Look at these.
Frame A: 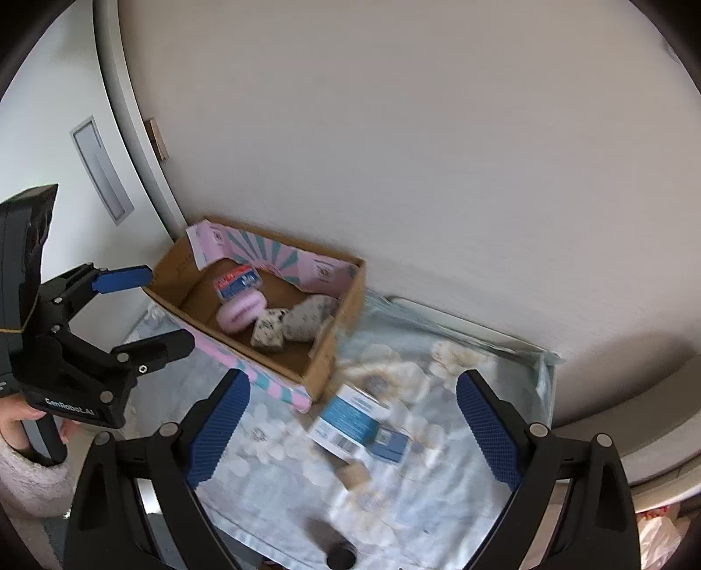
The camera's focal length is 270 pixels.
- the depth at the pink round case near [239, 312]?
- 38.1 cm
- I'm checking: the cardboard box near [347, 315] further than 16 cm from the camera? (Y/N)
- Y
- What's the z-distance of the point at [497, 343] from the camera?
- 34.3 cm
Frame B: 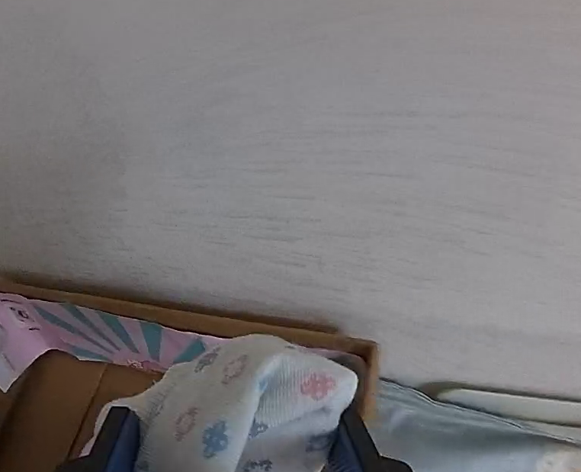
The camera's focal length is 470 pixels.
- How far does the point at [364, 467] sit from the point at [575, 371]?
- 19.3 cm
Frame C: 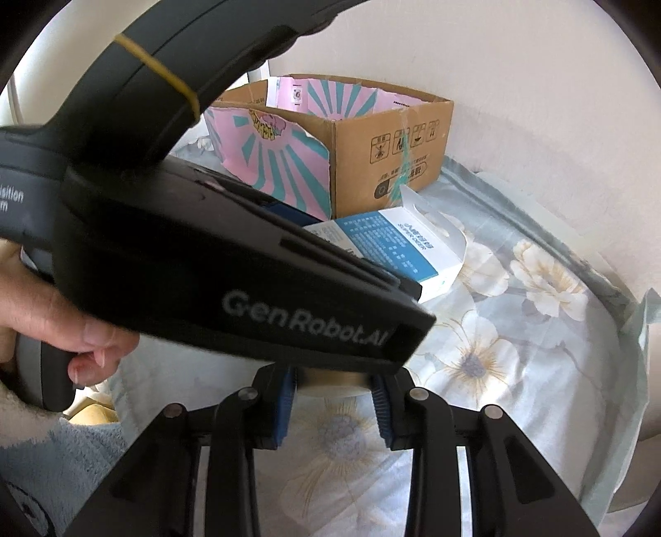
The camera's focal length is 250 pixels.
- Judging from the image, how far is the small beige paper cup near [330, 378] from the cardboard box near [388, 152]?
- 16.2 cm
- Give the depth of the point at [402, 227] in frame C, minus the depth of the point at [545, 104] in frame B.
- 2.1 cm
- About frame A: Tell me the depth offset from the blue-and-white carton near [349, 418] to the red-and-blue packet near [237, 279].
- 11.1 cm
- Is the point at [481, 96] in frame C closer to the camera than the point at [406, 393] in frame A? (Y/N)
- Y
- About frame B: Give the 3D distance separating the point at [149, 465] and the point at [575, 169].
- 16.2 cm
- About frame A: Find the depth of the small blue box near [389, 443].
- 28.1 cm
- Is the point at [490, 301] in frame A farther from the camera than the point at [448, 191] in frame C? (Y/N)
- Y
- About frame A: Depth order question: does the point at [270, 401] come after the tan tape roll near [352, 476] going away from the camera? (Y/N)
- Y
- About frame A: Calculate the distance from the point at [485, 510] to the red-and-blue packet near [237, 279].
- 49.8 cm
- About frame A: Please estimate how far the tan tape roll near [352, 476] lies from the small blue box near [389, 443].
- 5.8 cm
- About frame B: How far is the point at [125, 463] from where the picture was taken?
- 9.4 cm
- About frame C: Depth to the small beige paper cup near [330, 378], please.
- 9.3 cm
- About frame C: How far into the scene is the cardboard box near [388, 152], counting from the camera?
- 17.1 cm
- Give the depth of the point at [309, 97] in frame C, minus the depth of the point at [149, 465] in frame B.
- 22.4 cm
